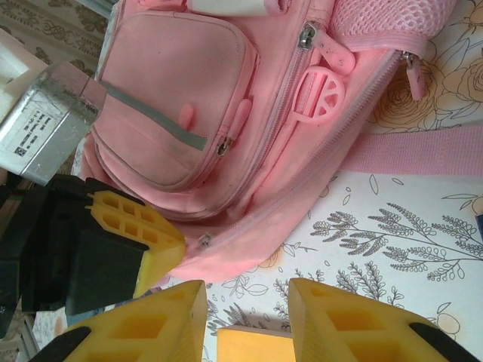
**Question:** Can you confirm the pink strap located at (423, 154) lies to the right of the end effector? True or false?
**Answer:** true

**Question:** How deep is the pink strap located at (423, 154) relative to the fingertips, in the gripper's pointing direction (cm)?
**Answer:** 8.5 cm

